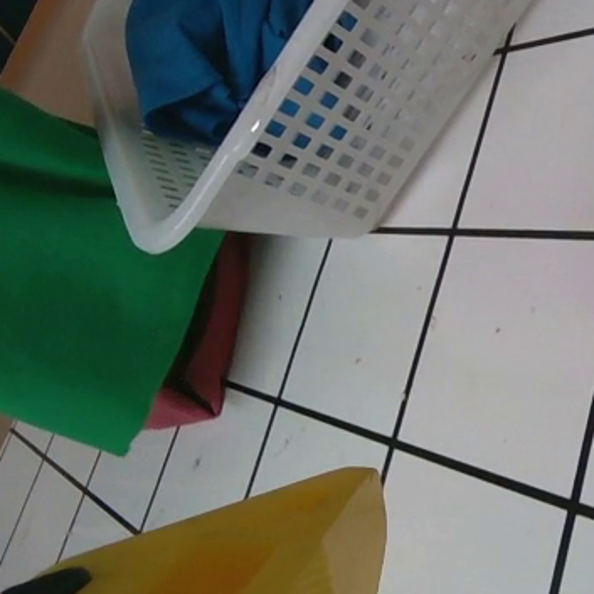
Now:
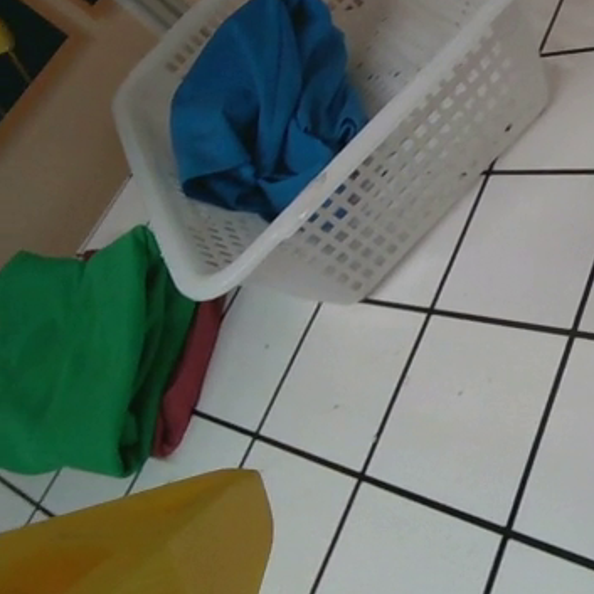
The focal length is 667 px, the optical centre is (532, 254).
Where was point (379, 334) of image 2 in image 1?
[397, 267]
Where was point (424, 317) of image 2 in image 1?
[447, 240]
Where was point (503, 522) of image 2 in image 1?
[567, 493]
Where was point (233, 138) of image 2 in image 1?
[195, 56]
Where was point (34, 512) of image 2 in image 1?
[82, 497]
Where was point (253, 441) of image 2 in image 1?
[275, 408]
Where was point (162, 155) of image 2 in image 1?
[132, 93]
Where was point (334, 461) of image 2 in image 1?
[361, 426]
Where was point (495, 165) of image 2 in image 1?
[513, 38]
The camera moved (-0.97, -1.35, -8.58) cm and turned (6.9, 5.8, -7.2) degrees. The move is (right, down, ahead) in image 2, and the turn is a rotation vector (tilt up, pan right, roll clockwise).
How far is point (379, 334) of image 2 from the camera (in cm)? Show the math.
Match in image 1: (397, 267)
Lens distortion: small
With the camera's turn undone = (397, 267) rotated by (-6.9, -5.8, 7.2) degrees = (318, 327)
Disparity in x = 318 - 379 = -61 px
Pixels from centre = 318 - 532 = -214 px
Depth = (focal length * move right - pixels from centre * move ahead) / disparity = (667 * (-0.97) - (-214) * (-8.58)) / (-61) = (-646.99 - 1836.12) / (-61) = -2483.11 / (-61) = 40.7 cm
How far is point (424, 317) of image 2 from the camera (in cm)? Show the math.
Match in image 1: (447, 240)
Lens distortion: small
With the camera's turn undone = (447, 240) rotated by (-6.9, -5.8, 7.2) degrees = (374, 306)
Disparity in x = 374 - 424 = -50 px
Pixels from centre = 374 - 532 = -158 px
Depth = (focal length * move right - pixels from centre * move ahead) / disparity = (667 * (-0.97) - (-158) * (-8.58)) / (-50) = (-646.99 - 1355.64) / (-50) = -2002.63 / (-50) = 40.1 cm
